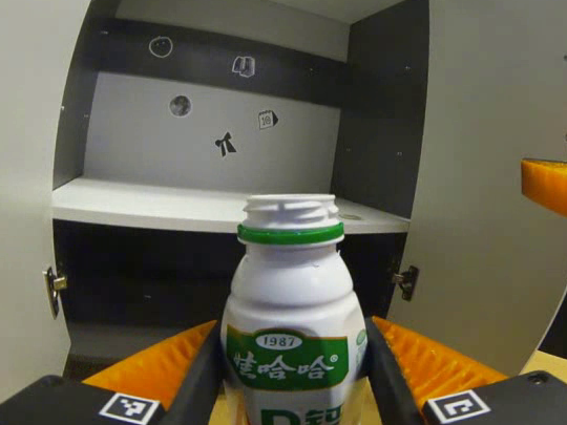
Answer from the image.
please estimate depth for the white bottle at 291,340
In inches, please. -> approx. 4 inches
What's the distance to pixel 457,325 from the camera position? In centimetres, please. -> approx. 39 centimetres
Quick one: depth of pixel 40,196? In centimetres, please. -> approx. 25 centimetres
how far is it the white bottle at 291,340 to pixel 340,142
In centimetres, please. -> approx. 64 centimetres
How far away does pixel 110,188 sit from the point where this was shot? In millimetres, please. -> approx. 457 millimetres
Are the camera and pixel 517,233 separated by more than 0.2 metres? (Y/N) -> Y
